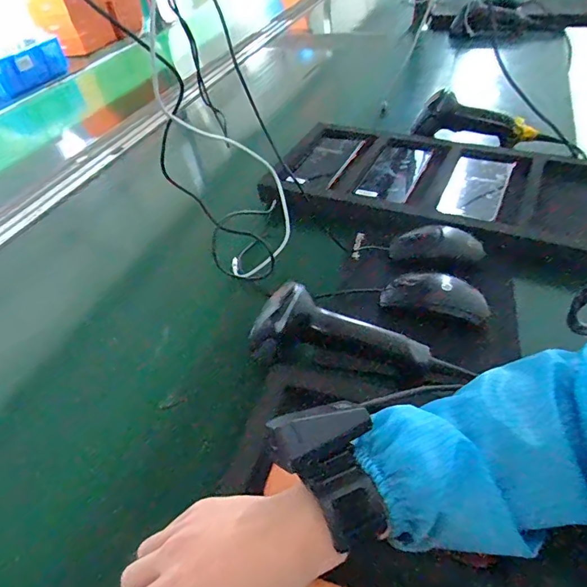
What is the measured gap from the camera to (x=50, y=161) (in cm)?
130.2

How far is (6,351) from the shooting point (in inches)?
25.16

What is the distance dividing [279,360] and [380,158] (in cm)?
39.8

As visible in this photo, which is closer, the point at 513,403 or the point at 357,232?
the point at 513,403

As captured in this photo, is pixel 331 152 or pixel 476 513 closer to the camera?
pixel 476 513

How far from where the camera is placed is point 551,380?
299 millimetres

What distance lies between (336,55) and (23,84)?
3.122 feet

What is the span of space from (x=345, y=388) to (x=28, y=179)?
124.7cm

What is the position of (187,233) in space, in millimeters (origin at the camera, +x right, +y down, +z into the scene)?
(-164, -94, 679)

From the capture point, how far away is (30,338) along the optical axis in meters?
0.656

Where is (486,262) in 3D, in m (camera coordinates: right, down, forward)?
(0.226, -0.037, 0.514)

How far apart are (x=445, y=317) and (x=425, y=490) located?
9.17 inches

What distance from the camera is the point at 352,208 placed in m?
0.597

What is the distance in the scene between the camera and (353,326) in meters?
0.412

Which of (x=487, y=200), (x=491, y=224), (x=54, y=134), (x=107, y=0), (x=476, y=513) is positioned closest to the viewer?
(x=476, y=513)

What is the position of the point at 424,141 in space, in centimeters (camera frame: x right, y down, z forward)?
(20.6, -23.9, 69.0)

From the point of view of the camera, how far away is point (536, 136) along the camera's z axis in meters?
0.684

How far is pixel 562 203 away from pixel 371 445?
0.508 m

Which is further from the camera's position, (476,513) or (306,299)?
(306,299)

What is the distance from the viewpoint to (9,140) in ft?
4.134

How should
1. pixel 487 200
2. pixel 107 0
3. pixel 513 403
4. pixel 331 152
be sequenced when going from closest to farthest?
pixel 513 403 → pixel 487 200 → pixel 331 152 → pixel 107 0

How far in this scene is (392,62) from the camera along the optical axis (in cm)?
131.5

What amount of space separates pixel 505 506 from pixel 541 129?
1.985ft
